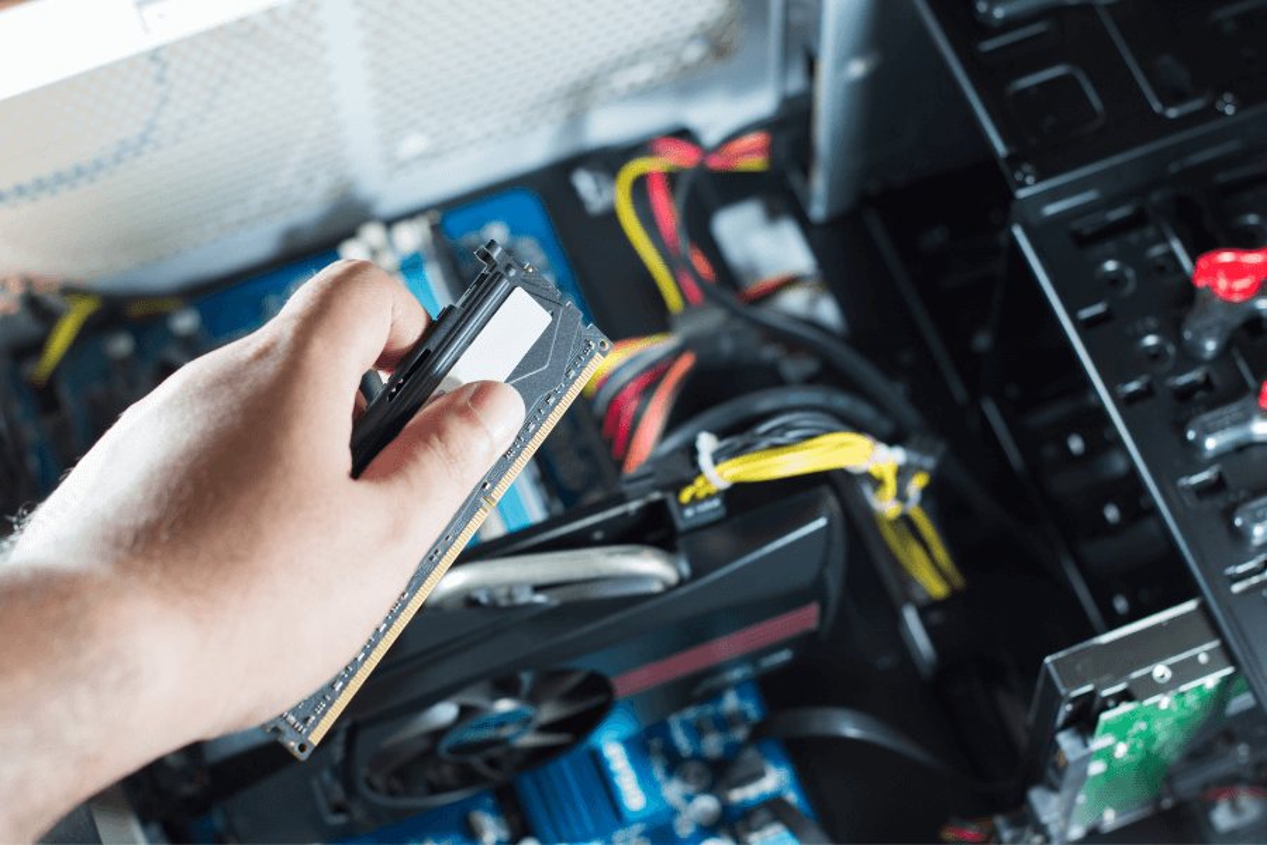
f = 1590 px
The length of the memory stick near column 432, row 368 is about 0.14 m.
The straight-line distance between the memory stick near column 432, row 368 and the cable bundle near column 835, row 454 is 0.12 m.
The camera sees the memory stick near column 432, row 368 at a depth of 0.39 m.
